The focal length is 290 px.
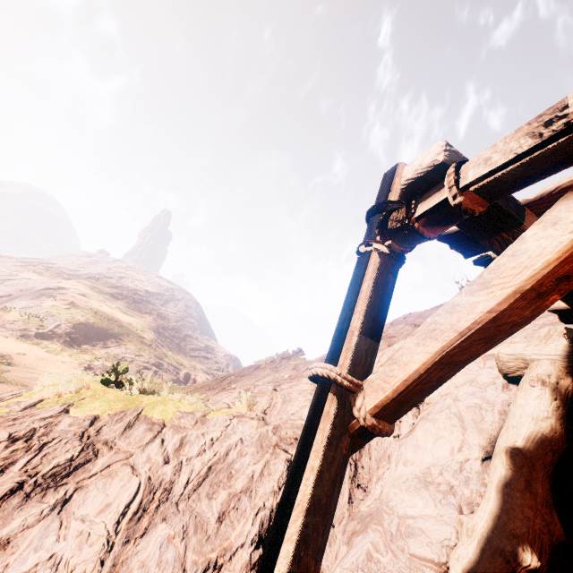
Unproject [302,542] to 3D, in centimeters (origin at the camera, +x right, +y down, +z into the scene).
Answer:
(8, 129, 144)

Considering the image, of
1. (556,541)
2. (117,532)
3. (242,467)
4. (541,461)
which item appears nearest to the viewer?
(556,541)

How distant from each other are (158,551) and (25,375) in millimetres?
21323

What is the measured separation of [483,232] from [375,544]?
257 cm

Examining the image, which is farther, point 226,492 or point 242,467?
point 242,467

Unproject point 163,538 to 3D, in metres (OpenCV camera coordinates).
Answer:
(-1.26, 2.58, 2.93)

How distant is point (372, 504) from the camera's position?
9.16 ft

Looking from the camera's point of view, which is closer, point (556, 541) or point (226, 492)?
point (556, 541)

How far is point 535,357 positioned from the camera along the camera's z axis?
2732mm

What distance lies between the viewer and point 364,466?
391 cm

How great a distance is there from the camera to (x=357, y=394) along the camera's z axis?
5.25ft

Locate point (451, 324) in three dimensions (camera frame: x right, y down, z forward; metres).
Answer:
(0.75, 0.17, 1.30)

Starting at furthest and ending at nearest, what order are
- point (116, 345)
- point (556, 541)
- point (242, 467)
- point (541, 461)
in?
point (116, 345)
point (242, 467)
point (541, 461)
point (556, 541)

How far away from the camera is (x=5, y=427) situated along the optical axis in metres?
3.45

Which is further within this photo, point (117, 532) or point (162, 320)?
point (162, 320)

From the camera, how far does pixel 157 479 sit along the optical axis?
11.0ft

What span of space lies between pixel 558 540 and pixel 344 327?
2048 mm

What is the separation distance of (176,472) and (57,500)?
45.1 inches

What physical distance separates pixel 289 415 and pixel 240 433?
2.95ft

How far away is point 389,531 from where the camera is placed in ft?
7.81

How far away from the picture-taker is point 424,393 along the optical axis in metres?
1.43

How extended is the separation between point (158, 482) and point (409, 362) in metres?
3.42

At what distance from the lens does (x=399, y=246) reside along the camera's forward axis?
184cm
